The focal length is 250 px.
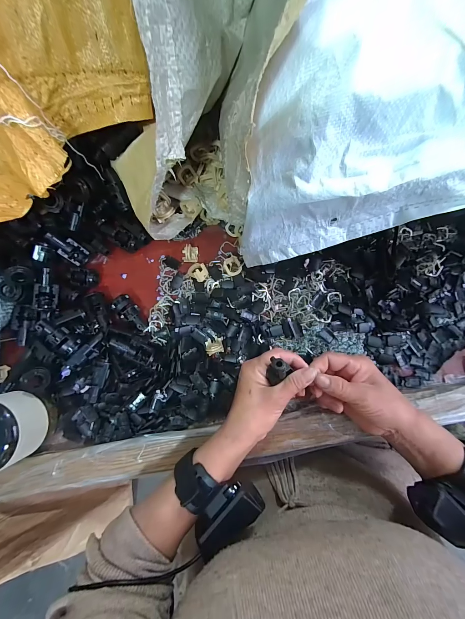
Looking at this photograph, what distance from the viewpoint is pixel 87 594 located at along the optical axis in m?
0.212

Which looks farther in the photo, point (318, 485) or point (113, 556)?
point (318, 485)

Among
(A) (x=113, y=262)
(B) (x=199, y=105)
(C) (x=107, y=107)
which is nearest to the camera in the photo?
(B) (x=199, y=105)

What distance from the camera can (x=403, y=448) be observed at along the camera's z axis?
0.265 meters

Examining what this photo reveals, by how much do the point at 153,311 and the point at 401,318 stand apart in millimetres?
321

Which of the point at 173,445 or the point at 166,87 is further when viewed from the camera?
the point at 173,445

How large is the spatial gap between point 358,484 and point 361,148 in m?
0.380

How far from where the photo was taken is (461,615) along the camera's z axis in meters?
0.150

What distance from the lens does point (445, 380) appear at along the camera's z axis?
32.7 centimetres

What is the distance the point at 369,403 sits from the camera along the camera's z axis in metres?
0.250

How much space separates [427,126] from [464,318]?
0.238 metres

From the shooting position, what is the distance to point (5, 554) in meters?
0.533

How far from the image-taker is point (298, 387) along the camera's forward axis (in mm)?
261

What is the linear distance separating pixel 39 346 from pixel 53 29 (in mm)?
320

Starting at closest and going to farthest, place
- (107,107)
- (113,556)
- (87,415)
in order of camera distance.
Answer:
(113,556)
(107,107)
(87,415)

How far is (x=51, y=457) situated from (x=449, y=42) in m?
0.562

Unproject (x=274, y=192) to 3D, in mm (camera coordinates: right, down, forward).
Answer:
(40, -114, 246)

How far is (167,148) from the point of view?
193 millimetres

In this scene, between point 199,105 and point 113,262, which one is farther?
point 113,262

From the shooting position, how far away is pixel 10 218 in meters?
0.278

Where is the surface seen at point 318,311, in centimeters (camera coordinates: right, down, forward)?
(11.2, 0.2, 32.9)

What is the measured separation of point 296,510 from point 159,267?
340 mm

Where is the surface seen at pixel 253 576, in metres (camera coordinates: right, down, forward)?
(0.015, 0.192, 0.182)
